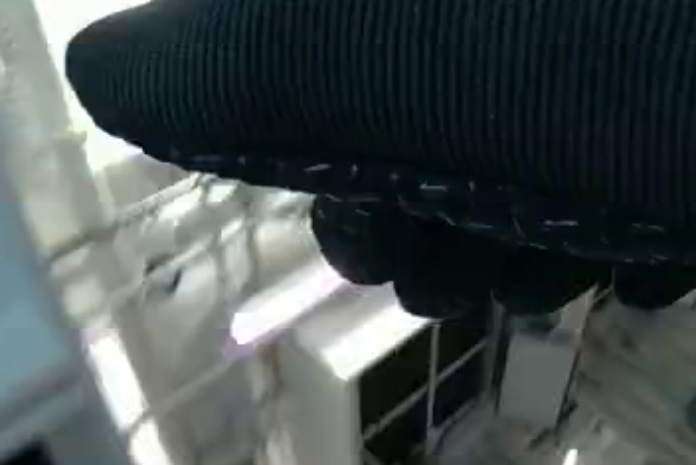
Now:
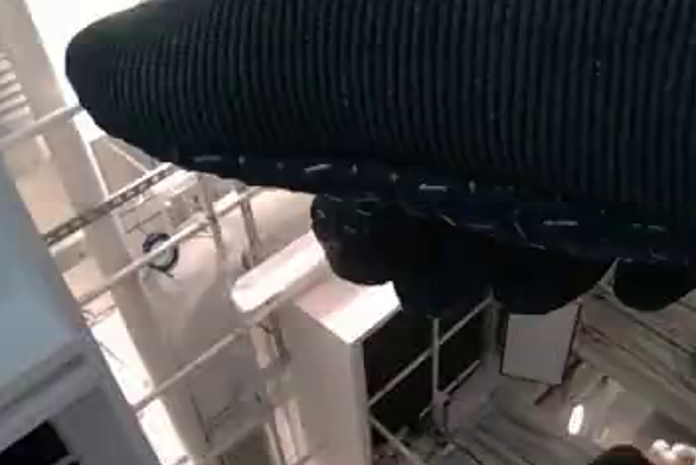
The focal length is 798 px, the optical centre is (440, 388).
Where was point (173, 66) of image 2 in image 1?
on the gripper
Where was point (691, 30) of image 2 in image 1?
on the gripper
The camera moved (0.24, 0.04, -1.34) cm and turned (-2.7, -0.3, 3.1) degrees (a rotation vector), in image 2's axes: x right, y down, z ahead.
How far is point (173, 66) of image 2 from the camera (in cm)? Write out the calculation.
Match in image 1: it moves with the camera, so can't triangulate
Depth ~ 8.2 cm
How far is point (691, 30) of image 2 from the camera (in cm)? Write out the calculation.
Match in image 1: it moves with the camera, so can't triangulate
Depth ~ 6.0 cm
